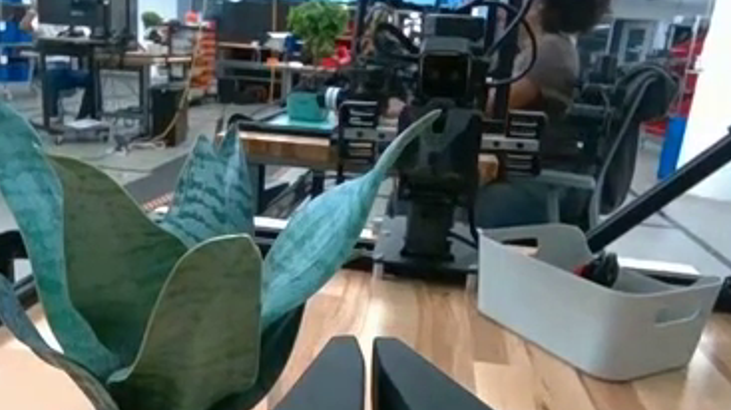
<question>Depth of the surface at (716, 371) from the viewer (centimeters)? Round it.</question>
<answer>60 centimeters.</answer>
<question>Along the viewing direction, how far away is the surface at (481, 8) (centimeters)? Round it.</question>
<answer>66 centimeters.</answer>
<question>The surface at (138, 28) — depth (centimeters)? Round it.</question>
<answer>516 centimeters.</answer>
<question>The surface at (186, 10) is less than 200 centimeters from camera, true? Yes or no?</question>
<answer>No.</answer>
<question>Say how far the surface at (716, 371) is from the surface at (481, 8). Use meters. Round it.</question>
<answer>0.41 meters.</answer>
